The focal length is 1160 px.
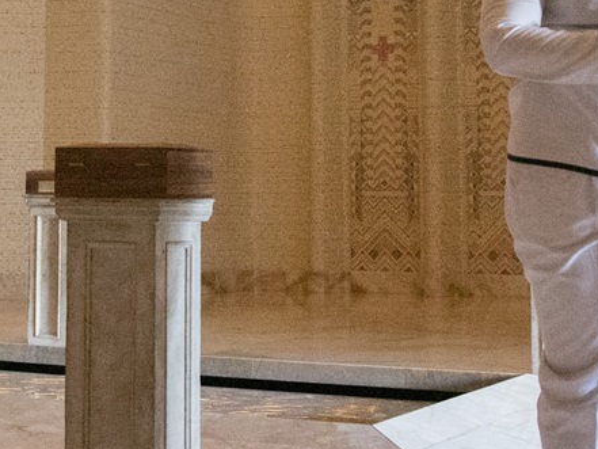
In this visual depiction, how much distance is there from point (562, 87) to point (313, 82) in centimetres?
1001

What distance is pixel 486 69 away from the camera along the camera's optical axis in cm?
1188

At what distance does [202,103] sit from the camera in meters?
12.4

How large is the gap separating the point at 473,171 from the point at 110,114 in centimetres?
373

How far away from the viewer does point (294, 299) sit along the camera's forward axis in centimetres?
1252

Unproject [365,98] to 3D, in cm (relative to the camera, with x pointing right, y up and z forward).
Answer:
(72, 137, 1246)

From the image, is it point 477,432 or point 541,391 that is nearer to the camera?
point 541,391

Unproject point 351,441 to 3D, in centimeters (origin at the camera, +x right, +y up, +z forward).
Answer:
(16, -64, 346)

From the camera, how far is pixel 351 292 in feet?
41.0

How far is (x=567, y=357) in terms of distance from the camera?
96.0 inches

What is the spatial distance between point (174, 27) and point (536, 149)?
986cm

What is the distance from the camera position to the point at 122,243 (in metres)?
2.99

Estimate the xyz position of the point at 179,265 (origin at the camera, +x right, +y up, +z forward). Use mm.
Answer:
(-301, -102, 2991)

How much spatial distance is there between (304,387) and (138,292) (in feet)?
11.0

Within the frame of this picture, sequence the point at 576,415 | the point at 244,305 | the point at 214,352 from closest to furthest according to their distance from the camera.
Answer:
the point at 576,415, the point at 214,352, the point at 244,305

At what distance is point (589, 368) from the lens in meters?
2.42

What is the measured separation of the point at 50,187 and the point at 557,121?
5.62 metres

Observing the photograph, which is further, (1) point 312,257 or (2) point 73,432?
(1) point 312,257

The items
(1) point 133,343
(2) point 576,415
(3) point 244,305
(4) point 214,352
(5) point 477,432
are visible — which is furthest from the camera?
(3) point 244,305

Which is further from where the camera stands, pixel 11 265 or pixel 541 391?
pixel 11 265

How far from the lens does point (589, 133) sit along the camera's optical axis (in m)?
2.45

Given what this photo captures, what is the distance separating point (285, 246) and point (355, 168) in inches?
45.3

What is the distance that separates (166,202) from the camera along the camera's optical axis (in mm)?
2932
